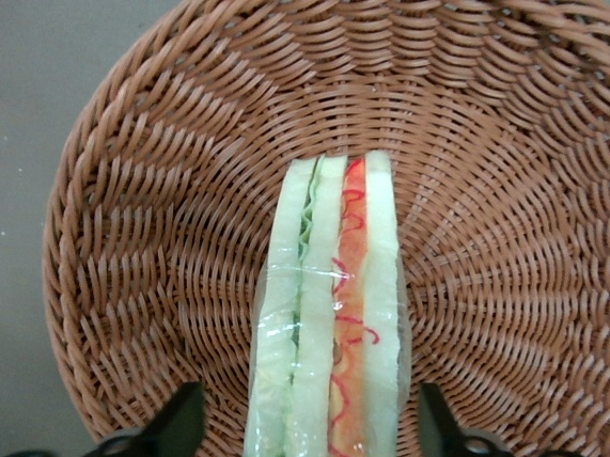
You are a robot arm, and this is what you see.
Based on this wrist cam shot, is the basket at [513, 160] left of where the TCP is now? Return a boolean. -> False
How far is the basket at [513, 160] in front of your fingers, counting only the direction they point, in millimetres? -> 55 millimetres
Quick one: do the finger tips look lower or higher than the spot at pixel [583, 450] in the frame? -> Higher
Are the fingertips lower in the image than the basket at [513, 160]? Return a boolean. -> True
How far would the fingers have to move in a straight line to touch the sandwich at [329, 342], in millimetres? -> 35 millimetres
